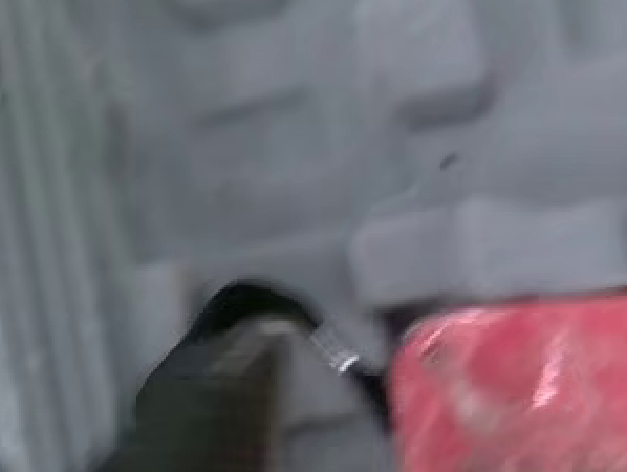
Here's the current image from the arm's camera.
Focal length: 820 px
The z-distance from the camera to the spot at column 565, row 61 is 14 cm.
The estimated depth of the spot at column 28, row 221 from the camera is 14 cm.
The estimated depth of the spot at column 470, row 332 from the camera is 12 cm.
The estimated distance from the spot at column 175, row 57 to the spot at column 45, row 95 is 2 cm.
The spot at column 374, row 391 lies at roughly 14 cm from the camera.
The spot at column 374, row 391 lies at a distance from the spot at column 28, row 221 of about 6 cm.
